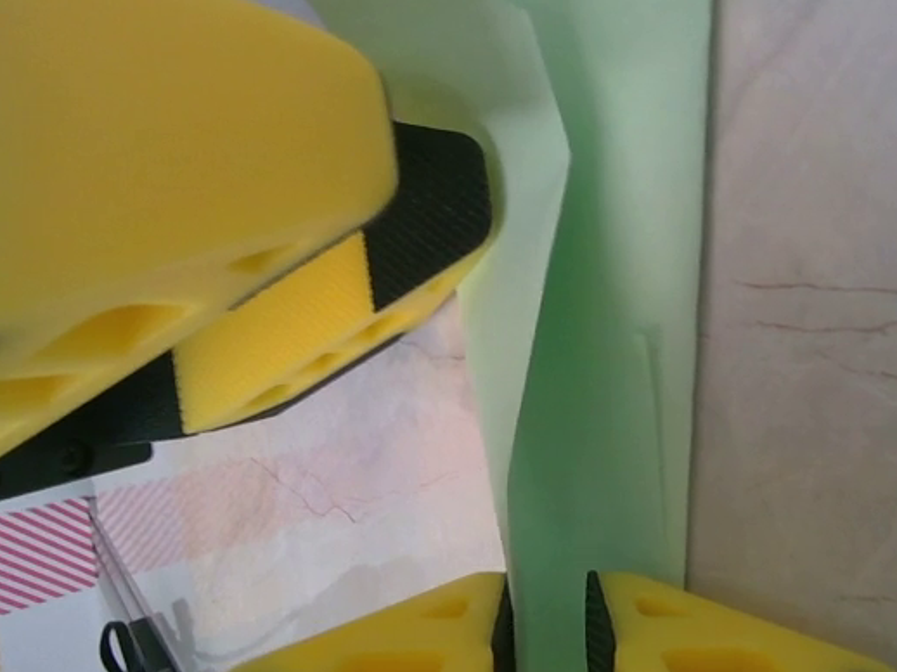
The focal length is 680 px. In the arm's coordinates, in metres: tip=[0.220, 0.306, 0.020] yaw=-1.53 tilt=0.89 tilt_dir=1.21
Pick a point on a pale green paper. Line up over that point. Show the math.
Pale green paper: at (615, 0)
Going straight down, the gripper lands at: (585, 589)
Gap right in the image ≈ 0.004 m
Gap up in the image ≈ 0.078 m
Image right, in the arm's axes = (cos(yaw), sin(yaw)) = (cos(-1.53), sin(-1.53)) = (0.041, -0.999)
Image up, in the arm's axes = (-sin(yaw), cos(yaw)) = (0.999, 0.041)
Move = gap right × image right + gap up × image up = 0.004 × (0.041, -0.999) + 0.078 × (0.999, 0.041) = (0.078, -0.001) m
Target = tip + move = (0.220, 0.306) + (0.078, -0.001) = (0.298, 0.305) m
Length of the move = √(0.078² + (-0.001)²) = 0.078 m
Already lined up (within 0.02 m)? 0.078 ≥ 0.02, so no
